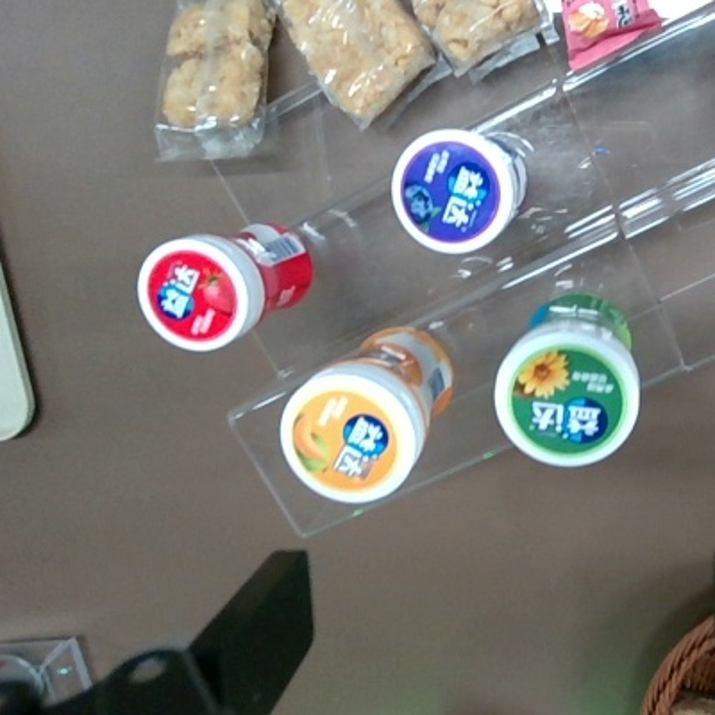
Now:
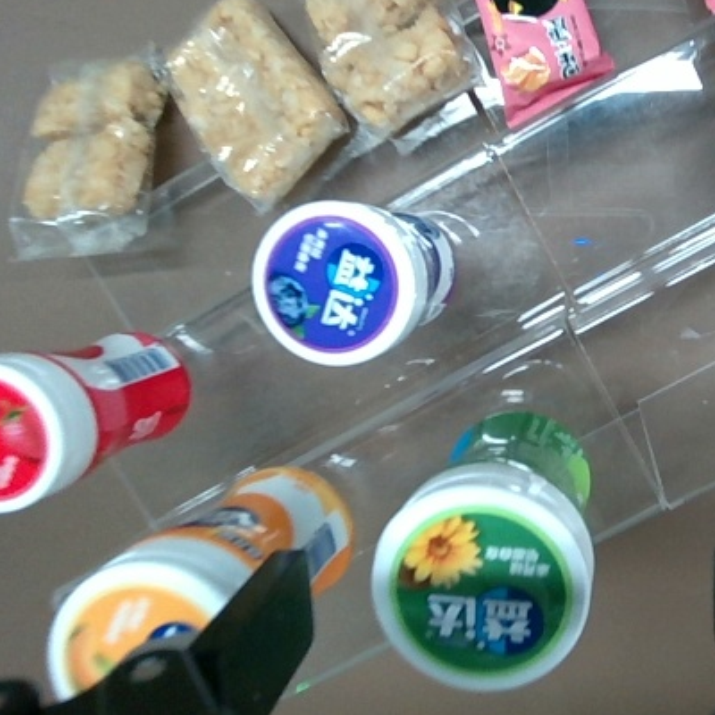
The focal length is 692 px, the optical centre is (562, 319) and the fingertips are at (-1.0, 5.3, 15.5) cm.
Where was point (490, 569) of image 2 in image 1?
[574, 386]
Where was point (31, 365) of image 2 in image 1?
[221, 244]
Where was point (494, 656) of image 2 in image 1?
[573, 444]
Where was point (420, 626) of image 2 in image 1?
[526, 422]
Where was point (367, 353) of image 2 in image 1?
[475, 244]
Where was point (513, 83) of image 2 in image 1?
[577, 30]
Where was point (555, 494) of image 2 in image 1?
[617, 342]
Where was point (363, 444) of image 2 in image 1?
[456, 316]
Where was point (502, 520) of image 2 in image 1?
[584, 355]
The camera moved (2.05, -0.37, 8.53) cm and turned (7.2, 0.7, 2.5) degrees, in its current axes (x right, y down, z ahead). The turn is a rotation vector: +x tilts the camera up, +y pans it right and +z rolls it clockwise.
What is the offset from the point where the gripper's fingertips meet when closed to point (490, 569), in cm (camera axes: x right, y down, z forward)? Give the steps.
Same point in image 1: (574, 386)
Lens distortion: small
With the camera's turn undone = (574, 386) rotated by (-7.2, -0.7, -2.5) degrees = (571, 475)
Parallax in y = 475 − 569 = -94 px
Pixels from centre = 475 − 319 = 156 px
Depth = (focal length × move down − pixels from centre × move ahead) / parallax = (692 × (-0.37) − 156 × 8.53) / (-94) = (-256.04 − 1330.68) / (-94) = -1586.72 / (-94) = 16.9 cm
Right of the camera = (x − centre x) × depth / focal length = (490 − 562) × 16.9 / 692 = -1.8 cm
Down from the camera = (y − centre y) × depth / focal length = (569 − 319) × 16.9 / 692 = 6.1 cm
Offset = (right, down, depth) − fingertips = (-1.8, 6.1, 16.9) − (-1.0, 5.3, 15.5) = (-0.8, 0.8, 1.4) cm
Would the fingertips close on that exact spot? maybe
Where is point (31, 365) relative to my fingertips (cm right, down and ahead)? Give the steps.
Same point in image 1: (221, 244)
Lens distortion: small
With the camera's turn undone = (221, 244) rotated by (-7.2, -0.7, -2.5) degrees = (211, 346)
Parallax in x = 211 − 31 = 180 px
Pixels from centre = 211 − 562 = -351 px
Depth = (focal length × move right − pixels from centre × move ahead) / parallax = (692 × 2.05 − (-351) × 8.53) / 180 = (1418.6 − (-2994.03)) / 180 = 4412.63 / 180 = 24.5 cm
Right of the camera ≈ -19.1 cm
Down from the camera ≈ 1.7 cm
Offset = (right, down, depth) − fingertips = (-19.1, 1.7, 24.5) − (-1.0, 5.3, 15.5) = (-18.1, -3.6, 9.0) cm
Would the fingertips close on that exact spot? no
